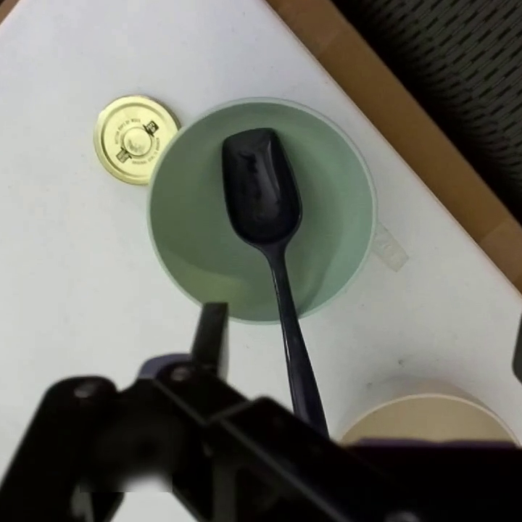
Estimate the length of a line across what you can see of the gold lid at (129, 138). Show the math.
Actual size: about 6.4 cm
Opposite edges: (110, 173), (151, 99)
Apparent size = sqrt((151 - 110)^2 + (173 - 99)^2) = 85 px
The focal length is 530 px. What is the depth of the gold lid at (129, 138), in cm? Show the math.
Depth = focal length * actual size / apparent size = 530 * 6.4 / 85 = 39.9 cm
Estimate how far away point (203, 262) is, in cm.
39.4
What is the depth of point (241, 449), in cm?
8.8
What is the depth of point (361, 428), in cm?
46.7
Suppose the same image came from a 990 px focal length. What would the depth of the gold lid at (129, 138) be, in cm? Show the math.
Depth = focal length * actual size / apparent size = 990 * 6.4 / 85 = 74.5 cm
